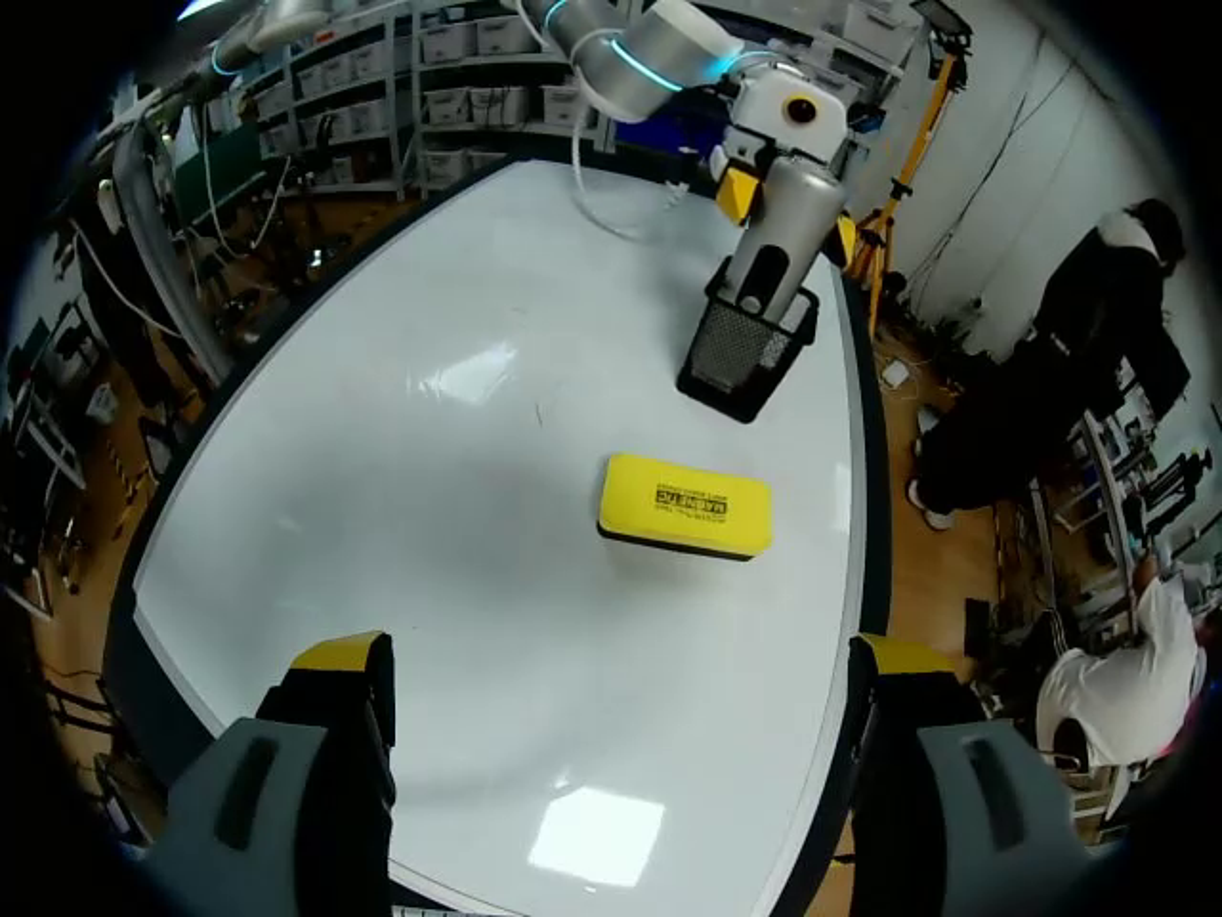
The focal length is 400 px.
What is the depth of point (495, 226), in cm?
43.1
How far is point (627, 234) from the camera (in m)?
0.45
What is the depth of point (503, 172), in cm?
54.0
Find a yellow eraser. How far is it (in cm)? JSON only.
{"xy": [659, 505], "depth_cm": 24.1}
